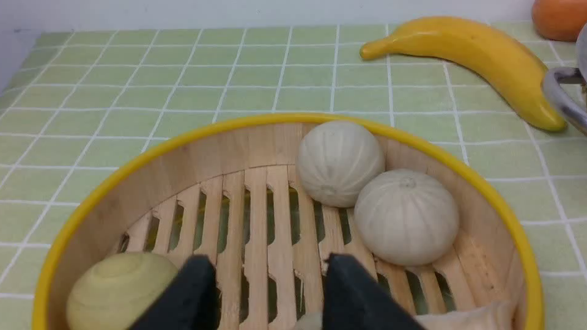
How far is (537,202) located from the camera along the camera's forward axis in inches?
13.42

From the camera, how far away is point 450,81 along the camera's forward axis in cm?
44.7

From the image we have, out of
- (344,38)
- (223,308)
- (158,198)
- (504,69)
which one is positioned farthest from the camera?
(344,38)

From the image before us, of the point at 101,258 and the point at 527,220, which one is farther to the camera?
the point at 527,220

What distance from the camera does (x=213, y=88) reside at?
446 millimetres

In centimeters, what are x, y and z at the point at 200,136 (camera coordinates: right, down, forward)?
(-5.5, -1.7, 32.5)

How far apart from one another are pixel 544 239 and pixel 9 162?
0.345 m

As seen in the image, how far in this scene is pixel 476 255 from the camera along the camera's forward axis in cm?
28.1

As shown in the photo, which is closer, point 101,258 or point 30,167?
point 101,258

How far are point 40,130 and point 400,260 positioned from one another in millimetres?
284

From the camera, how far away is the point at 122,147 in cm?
38.8

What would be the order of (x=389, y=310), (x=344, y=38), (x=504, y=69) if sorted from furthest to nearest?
(x=344, y=38) → (x=504, y=69) → (x=389, y=310)

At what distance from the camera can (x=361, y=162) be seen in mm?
300

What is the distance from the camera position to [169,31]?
0.527 metres

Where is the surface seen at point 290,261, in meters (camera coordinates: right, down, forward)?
(-0.002, 0.051, 0.294)

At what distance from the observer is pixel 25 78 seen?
1.520ft

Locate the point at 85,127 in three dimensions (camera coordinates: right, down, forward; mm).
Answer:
(-156, -28, 407)

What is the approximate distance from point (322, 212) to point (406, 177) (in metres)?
0.066

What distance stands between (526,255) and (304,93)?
9.29 inches

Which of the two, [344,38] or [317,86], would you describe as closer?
[317,86]

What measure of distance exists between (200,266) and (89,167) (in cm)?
29.1

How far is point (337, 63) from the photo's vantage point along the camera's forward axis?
473 mm

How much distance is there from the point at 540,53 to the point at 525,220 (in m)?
0.211
